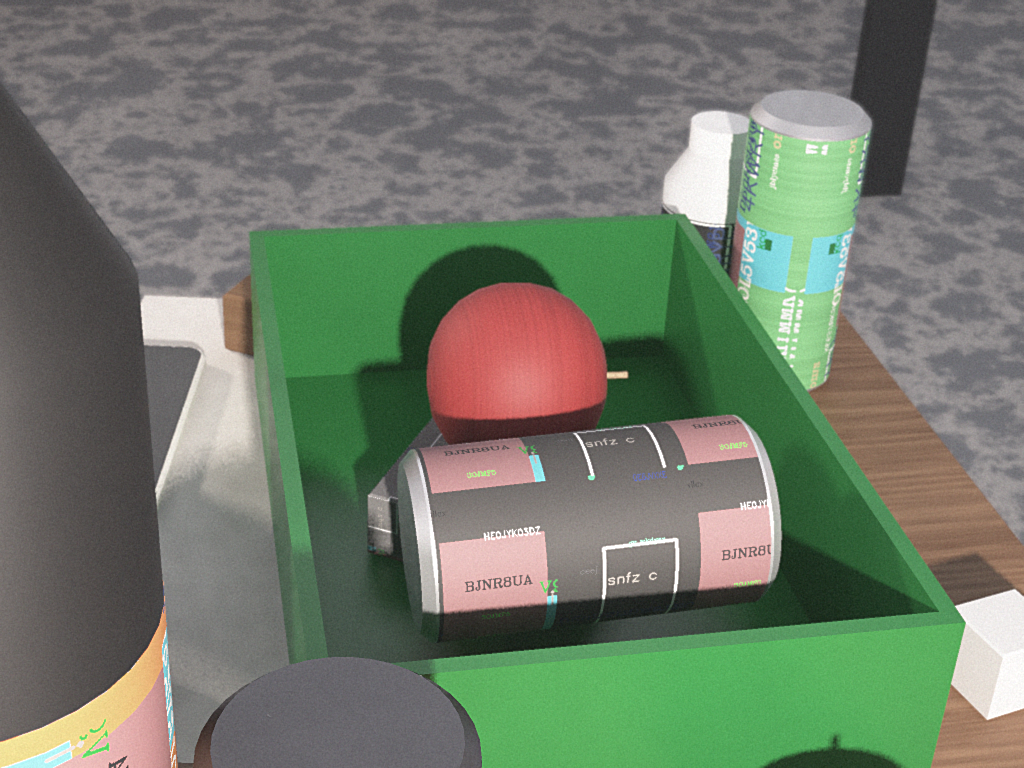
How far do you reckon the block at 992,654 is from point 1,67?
About 3.12 m

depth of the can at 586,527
About 0.52 m

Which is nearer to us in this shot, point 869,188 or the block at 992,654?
The block at 992,654

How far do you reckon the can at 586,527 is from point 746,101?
About 2.95 m

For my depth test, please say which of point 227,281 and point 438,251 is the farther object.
Point 227,281

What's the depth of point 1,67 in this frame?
About 3.33 m

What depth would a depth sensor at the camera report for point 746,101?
About 3.36 m

